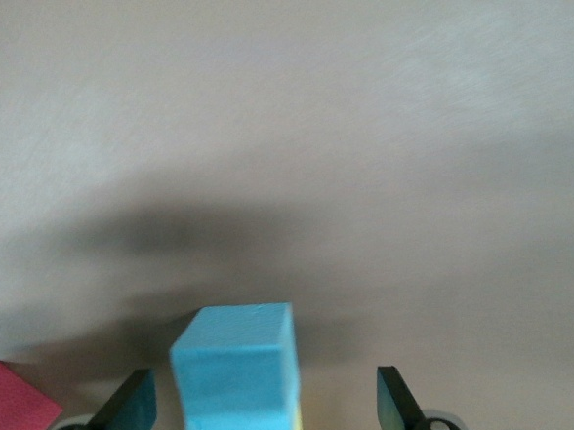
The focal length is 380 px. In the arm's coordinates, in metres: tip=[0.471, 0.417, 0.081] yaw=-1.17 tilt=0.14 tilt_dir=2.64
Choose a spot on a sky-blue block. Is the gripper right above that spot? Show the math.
Sky-blue block: pixel (236, 374)
Spot straight below the gripper: (271, 357)
Gap right in the picture ≈ -0.017 m
Gap up in the picture ≈ -0.009 m
Picture right, in the arm's axes = (cos(yaw), sin(yaw)) = (cos(-1.17), sin(-1.17)) = (0.390, -0.921)
Picture up, in the arm's axes = (-sin(yaw), cos(yaw)) = (0.921, 0.390)
Move = gap right × picture right + gap up × picture up = -0.017 × (0.390, -0.921) + (-0.009) × (0.921, 0.390) = (-0.015, 0.012) m
New position = tip + move = (0.471, 0.417) + (-0.015, 0.012) = (0.456, 0.429) m
Length of the move = √((-0.015)² + 0.012²) = 0.019 m
Lined up (within 0.02 m)? 0.019 < 0.02, so yes
